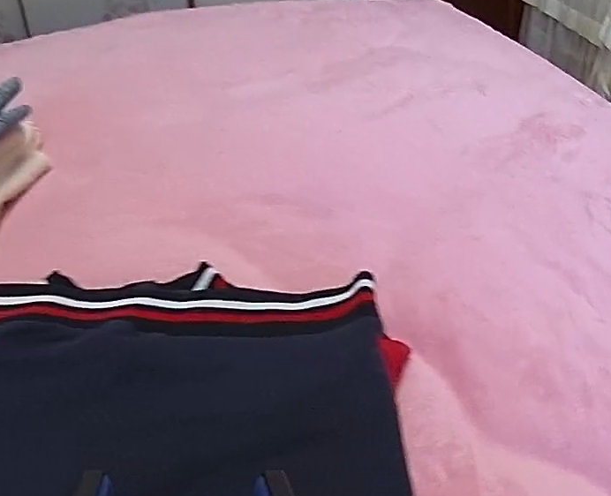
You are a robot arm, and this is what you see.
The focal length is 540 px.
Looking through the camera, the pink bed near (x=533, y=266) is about 397 mm away.
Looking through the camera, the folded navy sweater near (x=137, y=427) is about 267 mm away.
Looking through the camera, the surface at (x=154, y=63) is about 931 mm away.
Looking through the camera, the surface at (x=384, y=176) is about 519 mm away.
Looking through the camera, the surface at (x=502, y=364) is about 322 mm away.
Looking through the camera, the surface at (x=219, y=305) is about 334 mm away.
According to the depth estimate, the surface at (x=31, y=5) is 1915 mm from the camera.
